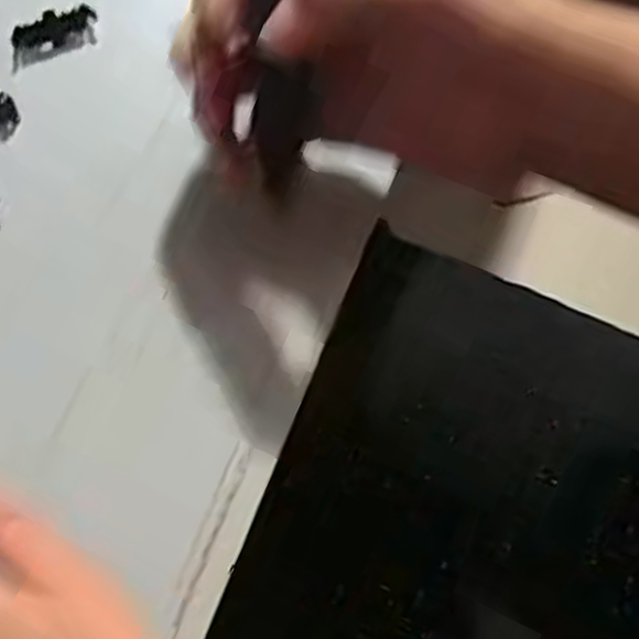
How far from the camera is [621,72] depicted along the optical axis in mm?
263

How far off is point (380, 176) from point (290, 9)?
0.312ft

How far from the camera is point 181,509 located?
1.061ft

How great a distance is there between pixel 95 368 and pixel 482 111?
0.585 ft

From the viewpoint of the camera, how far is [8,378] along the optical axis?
305mm

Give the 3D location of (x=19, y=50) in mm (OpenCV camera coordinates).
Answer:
(-125, -110, 326)

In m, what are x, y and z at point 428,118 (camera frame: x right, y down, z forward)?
(0.033, -0.063, 0.269)

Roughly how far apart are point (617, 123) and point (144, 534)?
0.223 metres

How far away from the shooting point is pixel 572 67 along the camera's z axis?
0.841 feet

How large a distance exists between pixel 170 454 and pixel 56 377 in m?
0.058

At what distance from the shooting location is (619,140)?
0.277 meters

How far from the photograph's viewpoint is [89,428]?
1.046 feet

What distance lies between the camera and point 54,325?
32.2 centimetres

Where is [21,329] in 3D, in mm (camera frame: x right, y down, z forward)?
(-122, 4, 312)

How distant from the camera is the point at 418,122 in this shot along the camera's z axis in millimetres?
271

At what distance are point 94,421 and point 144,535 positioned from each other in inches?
2.08

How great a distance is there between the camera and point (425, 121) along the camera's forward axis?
270mm
